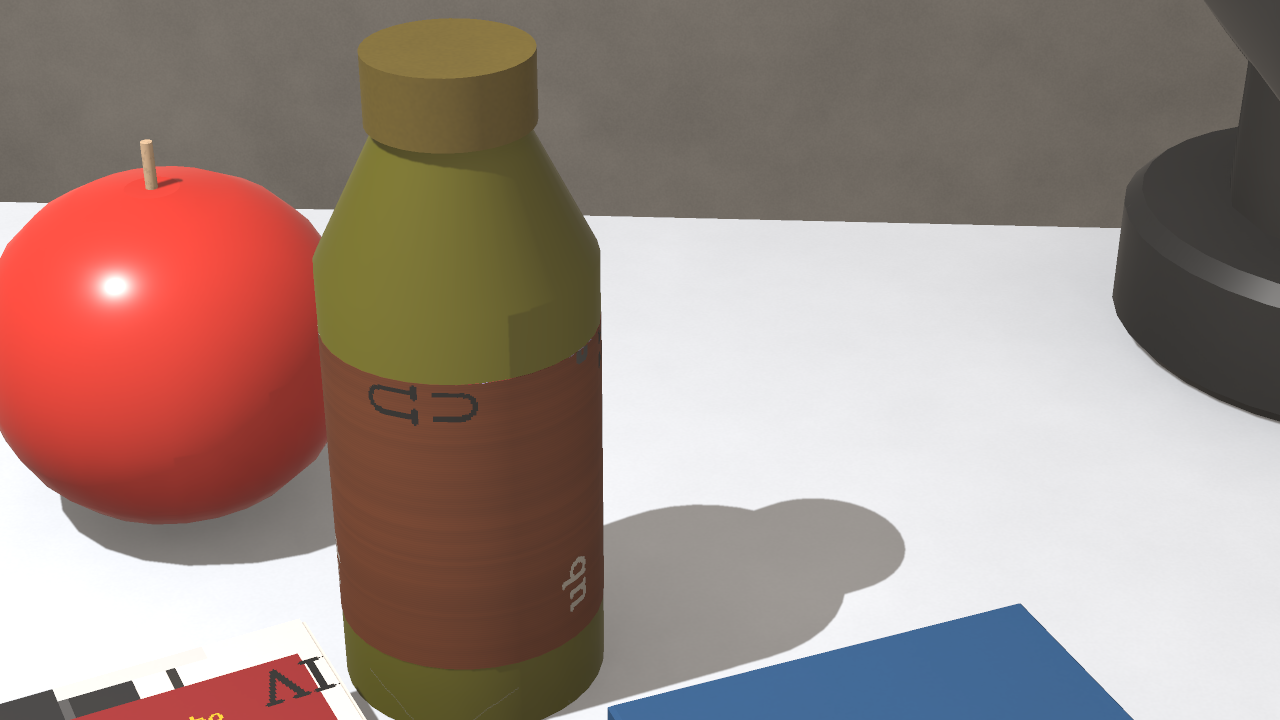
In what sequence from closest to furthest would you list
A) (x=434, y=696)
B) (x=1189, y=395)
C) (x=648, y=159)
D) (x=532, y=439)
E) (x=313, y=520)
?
(x=532, y=439) → (x=434, y=696) → (x=313, y=520) → (x=1189, y=395) → (x=648, y=159)

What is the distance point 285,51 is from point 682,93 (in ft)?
0.453

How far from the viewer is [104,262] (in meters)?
0.394

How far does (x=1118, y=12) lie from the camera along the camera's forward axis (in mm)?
663

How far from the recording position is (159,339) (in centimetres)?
39.0

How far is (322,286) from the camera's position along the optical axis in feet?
1.119

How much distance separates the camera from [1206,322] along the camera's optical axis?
47.3 centimetres

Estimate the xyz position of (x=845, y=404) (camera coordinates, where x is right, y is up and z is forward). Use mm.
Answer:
(50, -11, 480)

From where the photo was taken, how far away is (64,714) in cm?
34.4

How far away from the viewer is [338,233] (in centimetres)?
34.0

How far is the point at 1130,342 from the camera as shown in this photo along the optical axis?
508 millimetres

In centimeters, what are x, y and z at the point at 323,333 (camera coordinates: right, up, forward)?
(-5.5, 0.5, 34.7)

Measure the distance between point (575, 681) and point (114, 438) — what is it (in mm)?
104

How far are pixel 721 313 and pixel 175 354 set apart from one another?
174mm

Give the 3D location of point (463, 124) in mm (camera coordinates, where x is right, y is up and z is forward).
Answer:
(-29, 38, 324)

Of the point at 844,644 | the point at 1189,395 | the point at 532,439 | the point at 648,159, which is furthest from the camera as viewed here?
the point at 648,159

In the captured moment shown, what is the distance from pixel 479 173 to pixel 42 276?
11.6cm

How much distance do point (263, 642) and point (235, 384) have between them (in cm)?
5.9

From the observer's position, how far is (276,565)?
0.420 metres

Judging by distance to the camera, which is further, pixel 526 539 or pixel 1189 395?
pixel 1189 395

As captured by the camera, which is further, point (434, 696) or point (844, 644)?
point (844, 644)

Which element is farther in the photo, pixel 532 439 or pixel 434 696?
pixel 434 696

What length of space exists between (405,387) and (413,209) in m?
0.031
